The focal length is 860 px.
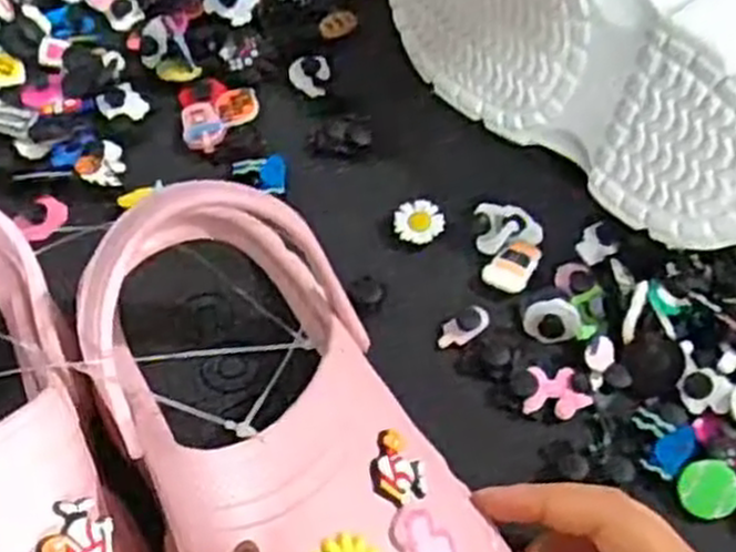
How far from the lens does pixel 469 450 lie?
1.222 feet

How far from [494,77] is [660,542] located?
248 mm

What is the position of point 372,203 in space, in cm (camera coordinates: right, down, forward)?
(0.2, -3.5, 43.9)

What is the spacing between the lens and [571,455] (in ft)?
1.181

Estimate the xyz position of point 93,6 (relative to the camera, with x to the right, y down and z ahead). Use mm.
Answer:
(-161, -156, 511)

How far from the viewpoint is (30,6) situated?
49.9cm

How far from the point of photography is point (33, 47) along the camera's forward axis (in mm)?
481

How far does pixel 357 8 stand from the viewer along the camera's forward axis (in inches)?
20.34

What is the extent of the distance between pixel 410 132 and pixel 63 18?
0.707ft

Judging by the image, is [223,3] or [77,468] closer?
[77,468]

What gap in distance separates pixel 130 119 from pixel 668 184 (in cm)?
27.2

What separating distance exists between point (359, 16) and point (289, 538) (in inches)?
13.96

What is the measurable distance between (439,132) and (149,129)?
154 millimetres

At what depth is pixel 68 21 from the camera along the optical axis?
504 millimetres

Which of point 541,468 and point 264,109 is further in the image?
point 264,109

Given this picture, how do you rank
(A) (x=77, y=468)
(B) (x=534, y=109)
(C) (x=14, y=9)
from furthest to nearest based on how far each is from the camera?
1. (C) (x=14, y=9)
2. (B) (x=534, y=109)
3. (A) (x=77, y=468)

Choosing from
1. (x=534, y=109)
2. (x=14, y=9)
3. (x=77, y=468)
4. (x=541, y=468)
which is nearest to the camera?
(x=77, y=468)

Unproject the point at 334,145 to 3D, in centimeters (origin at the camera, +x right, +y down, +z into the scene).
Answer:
(-1.9, -6.7, 45.7)

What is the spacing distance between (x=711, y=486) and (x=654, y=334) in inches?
2.76

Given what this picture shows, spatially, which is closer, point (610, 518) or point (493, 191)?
point (610, 518)

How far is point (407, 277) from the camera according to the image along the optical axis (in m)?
0.416

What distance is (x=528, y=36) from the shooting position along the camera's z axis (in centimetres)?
41.9

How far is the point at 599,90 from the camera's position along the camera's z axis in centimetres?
40.2
